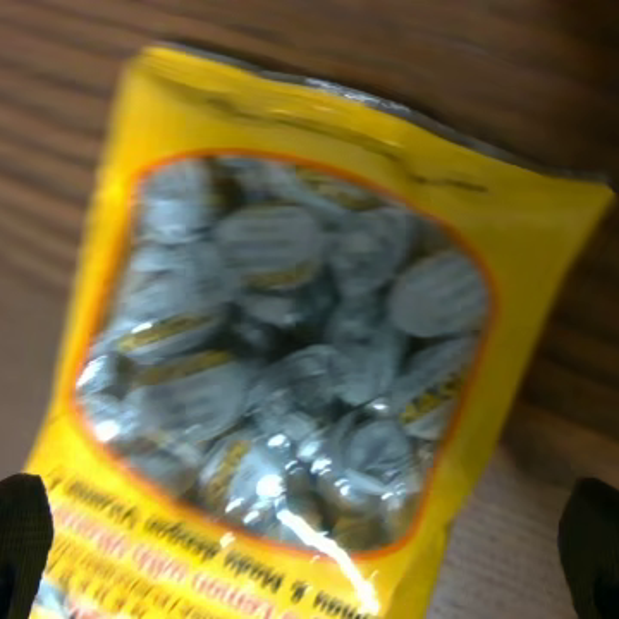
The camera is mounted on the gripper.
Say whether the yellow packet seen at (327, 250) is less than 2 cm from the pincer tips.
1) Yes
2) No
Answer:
2)
